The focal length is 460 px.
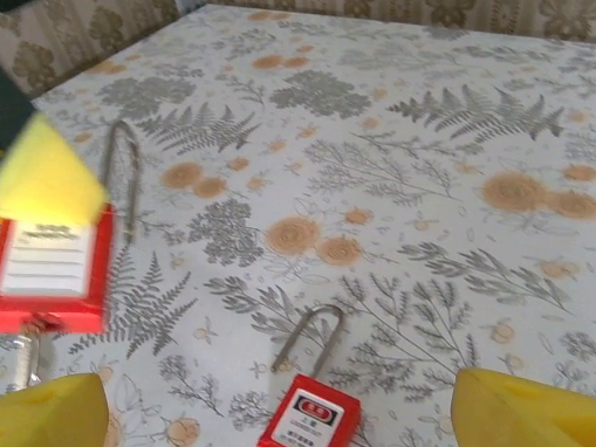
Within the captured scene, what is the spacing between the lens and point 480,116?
0.437 metres

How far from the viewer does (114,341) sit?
311mm

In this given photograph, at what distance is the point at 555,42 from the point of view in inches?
20.36

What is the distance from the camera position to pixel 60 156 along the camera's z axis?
146 mm

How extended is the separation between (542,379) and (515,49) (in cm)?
40.3

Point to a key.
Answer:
(28, 356)

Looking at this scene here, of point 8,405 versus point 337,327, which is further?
point 337,327

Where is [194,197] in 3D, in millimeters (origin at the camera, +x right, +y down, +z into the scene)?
(-94, -24, 414)

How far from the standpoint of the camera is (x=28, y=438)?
0.213 ft

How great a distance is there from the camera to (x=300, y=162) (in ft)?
1.403

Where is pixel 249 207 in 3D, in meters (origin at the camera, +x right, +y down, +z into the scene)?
(-0.042, -0.014, 0.392)

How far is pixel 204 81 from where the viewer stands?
1.930 ft

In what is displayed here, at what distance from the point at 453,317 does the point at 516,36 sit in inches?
16.11

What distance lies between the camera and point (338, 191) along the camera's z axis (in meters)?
0.390

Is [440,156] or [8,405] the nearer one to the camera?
[8,405]

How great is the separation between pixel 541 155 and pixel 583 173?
0.036 metres

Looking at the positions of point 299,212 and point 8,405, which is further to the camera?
point 299,212

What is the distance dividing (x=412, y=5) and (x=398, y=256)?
44.7 cm
